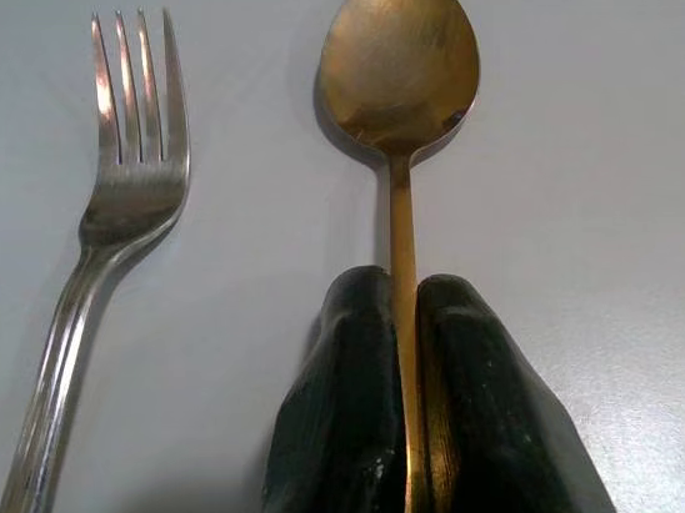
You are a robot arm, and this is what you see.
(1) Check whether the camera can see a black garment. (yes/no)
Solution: No.
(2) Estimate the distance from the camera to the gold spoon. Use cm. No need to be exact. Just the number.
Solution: 13
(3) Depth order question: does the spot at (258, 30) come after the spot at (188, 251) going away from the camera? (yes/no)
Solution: Yes.
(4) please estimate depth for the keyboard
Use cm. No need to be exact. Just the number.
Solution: Not in this picture.
